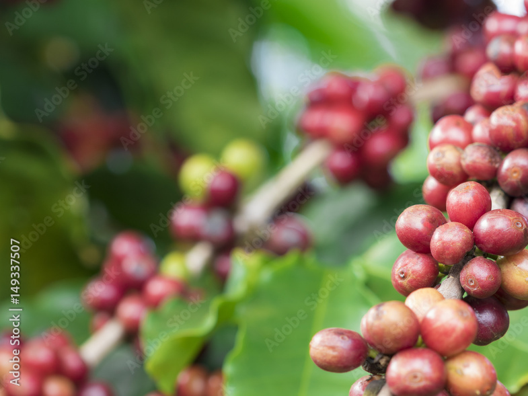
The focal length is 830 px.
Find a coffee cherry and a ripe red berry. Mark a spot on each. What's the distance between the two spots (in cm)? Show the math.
Coffee cherry: at (337, 349), depth ≈ 20.0 cm
Ripe red berry: at (449, 327), depth ≈ 19.2 cm
Difference in the image plane ≈ 2.7 cm
Depth difference = 20.0 − 19.2 = 0.8 cm
Distance = √(difference in the image plane² + depth difference²) = √(2.7² + 0.8²) = 2.8 cm
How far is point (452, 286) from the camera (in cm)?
21.2
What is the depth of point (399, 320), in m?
0.19
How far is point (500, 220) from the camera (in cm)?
21.1
